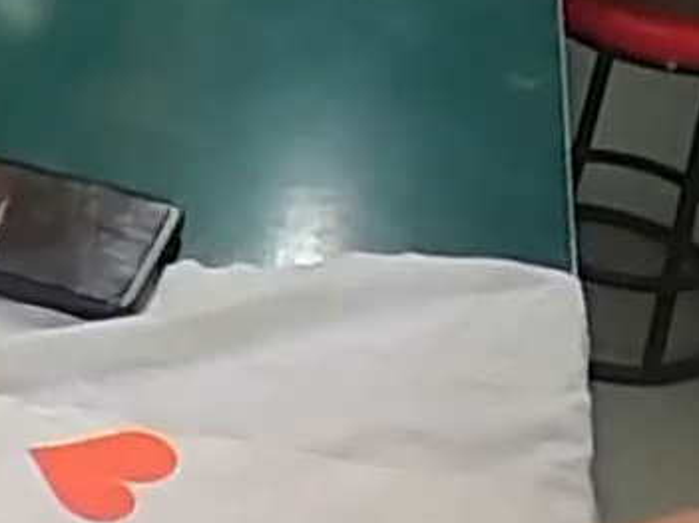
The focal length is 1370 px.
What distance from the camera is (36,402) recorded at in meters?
0.469

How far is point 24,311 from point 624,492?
1.385 meters

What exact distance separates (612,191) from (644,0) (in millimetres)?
509

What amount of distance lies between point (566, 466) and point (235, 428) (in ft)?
0.367

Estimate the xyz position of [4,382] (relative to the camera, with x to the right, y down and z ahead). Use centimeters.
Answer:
(-12.1, 4.3, 47.4)

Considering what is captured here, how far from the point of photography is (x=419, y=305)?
542mm

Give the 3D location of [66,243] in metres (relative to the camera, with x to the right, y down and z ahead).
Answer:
(-0.112, -0.007, 0.533)

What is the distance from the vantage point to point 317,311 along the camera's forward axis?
525mm

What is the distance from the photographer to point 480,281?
1.829 ft

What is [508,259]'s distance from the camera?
0.571 m

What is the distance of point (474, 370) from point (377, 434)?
0.196 ft

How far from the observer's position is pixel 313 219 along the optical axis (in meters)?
0.579

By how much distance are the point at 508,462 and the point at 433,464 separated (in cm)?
2.6

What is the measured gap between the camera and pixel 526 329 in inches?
21.19

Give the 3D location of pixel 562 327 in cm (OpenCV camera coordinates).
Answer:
(8.1, 2.5, 53.9)

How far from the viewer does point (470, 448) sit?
479mm

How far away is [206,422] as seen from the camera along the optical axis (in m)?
0.470
